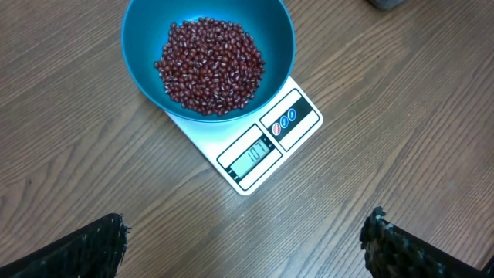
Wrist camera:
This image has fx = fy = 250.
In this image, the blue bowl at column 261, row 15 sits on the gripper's right.
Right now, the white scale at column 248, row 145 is 22.0 centimeters from the gripper tips.
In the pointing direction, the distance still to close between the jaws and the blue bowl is 25.0 centimeters.
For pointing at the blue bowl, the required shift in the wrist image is up.
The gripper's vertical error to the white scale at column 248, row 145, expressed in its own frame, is 7.3 centimeters down.
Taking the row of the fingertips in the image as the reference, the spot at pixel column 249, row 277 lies below it.
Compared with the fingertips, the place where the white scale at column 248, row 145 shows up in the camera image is higher.
